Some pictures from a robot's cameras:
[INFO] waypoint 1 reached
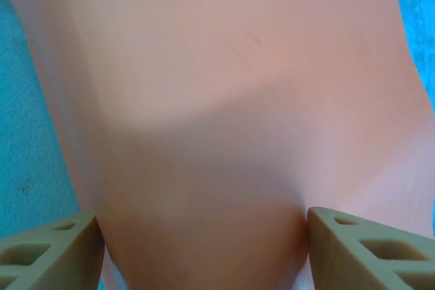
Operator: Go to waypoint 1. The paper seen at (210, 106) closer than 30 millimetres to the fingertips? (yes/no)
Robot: No
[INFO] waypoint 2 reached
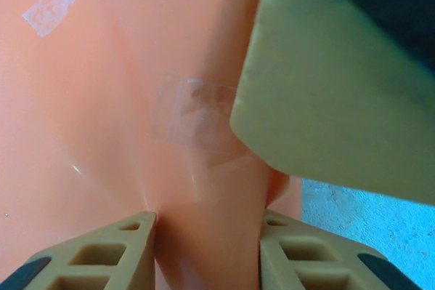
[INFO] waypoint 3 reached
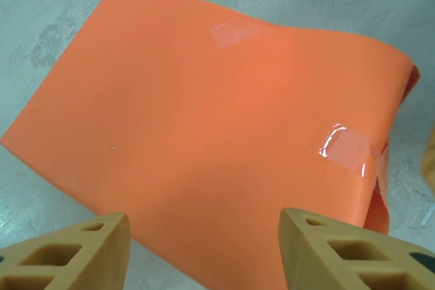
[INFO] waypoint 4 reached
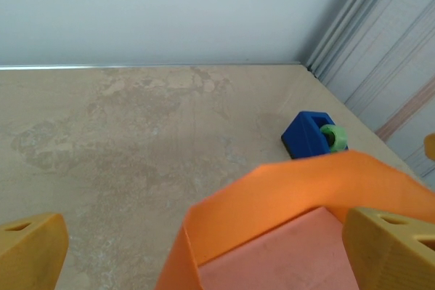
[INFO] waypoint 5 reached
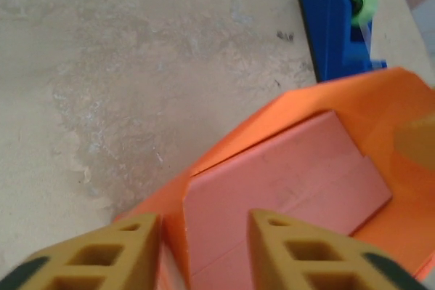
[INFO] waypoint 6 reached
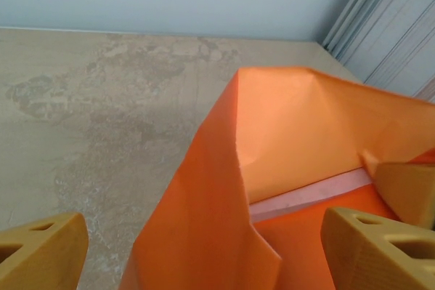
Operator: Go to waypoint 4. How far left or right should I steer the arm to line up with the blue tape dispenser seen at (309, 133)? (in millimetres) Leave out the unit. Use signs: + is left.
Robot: -167
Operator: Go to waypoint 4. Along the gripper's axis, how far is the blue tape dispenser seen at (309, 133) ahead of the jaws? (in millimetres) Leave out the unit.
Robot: 314
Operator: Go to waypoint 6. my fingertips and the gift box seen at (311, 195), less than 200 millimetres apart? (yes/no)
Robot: Yes
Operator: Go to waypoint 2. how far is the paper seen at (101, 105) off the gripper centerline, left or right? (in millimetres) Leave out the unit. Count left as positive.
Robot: 38
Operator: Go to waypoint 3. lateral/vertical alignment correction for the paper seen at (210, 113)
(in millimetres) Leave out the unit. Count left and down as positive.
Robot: -5, -3
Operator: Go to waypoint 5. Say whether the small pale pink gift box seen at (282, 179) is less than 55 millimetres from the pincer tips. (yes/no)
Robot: No
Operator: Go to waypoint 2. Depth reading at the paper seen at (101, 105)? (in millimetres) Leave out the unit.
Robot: 108
